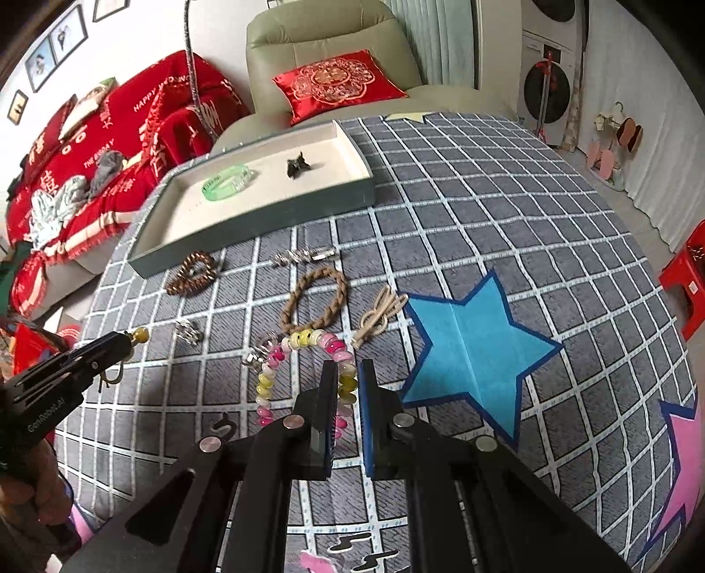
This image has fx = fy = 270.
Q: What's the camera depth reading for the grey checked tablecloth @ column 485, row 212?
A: From the lens, the grey checked tablecloth @ column 485, row 212 is about 23.9 centimetres away.
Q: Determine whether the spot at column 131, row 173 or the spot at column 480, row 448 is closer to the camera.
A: Of the spot at column 131, row 173 and the spot at column 480, row 448, the shallower in depth is the spot at column 480, row 448.
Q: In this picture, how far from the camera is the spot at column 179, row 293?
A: The distance between the camera and the spot at column 179, row 293 comes out to 23.1 centimetres.
